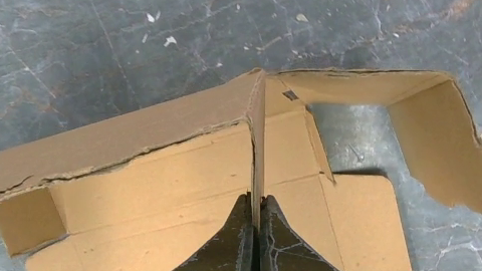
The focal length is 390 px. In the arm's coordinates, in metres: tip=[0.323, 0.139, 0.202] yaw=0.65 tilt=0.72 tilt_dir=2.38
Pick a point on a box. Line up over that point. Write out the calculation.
Box: pixel (121, 195)
Where the gripper would land: (291, 142)
Error right in the picture ≈ -0.158 m
Error up in the picture ≈ -0.053 m
Picture right, in the arm's axes = (cos(yaw), sin(yaw)) = (cos(0.65), sin(0.65)) = (0.796, 0.605)
Picture up, in the arm's axes = (-sin(yaw), cos(yaw)) = (-0.605, 0.796)
Move = error right × picture right + error up × picture up = -0.158 × (0.796, 0.605) + (-0.053) × (-0.605, 0.796) = (-0.094, -0.138) m
Goal = tip + move = (0.323, 0.139) + (-0.094, -0.138) = (0.229, 0.001) m
Distance to move = √((-0.094)² + (-0.138)²) = 0.167 m
Lined up already (within 0.02 m)? 0.167 ≥ 0.02, so no
